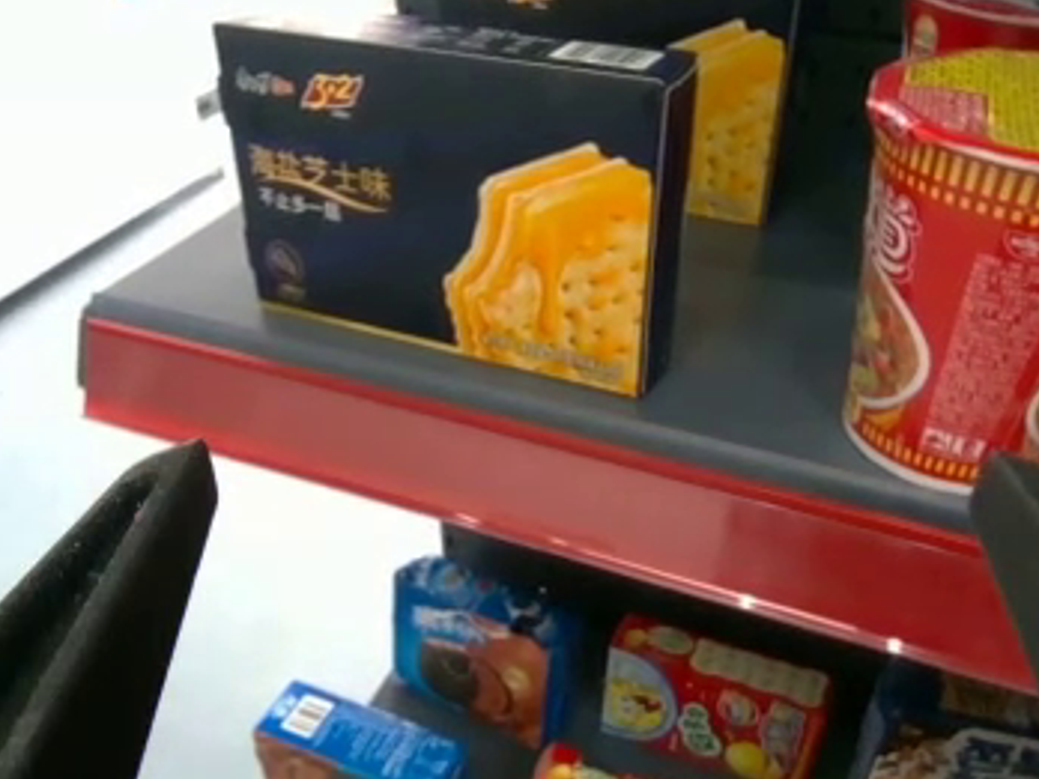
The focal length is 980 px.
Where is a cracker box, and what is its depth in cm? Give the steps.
Pixel: (458, 195)
Opposite edges: (237, 172), (682, 227)
Apparent size = sqrt((682 - 237)**2 + (227 - 172)**2) = 448 px
Physical size ~ 14.1 cm
Distance = focal length * physical size / apparent size = 980 * 14.1 / 448 = 30.8 cm
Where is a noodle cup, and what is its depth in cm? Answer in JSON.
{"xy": [1037, 255], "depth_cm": 22.0}
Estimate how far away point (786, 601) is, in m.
0.29
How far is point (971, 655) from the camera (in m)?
0.28
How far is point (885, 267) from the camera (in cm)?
24.8
